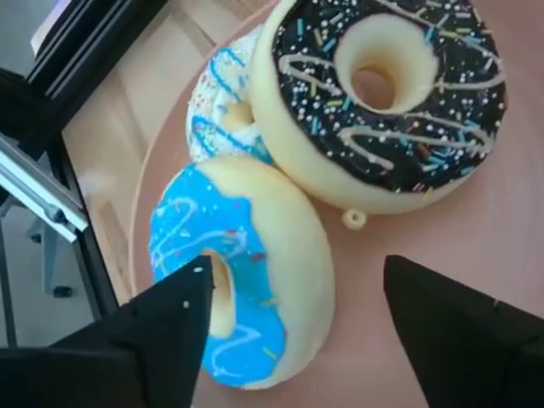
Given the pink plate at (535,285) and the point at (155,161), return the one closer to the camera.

The pink plate at (535,285).

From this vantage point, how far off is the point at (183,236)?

About 4.8 in.

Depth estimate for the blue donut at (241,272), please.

About 4.5 in.

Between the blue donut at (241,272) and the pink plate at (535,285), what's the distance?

About 3.4 in.

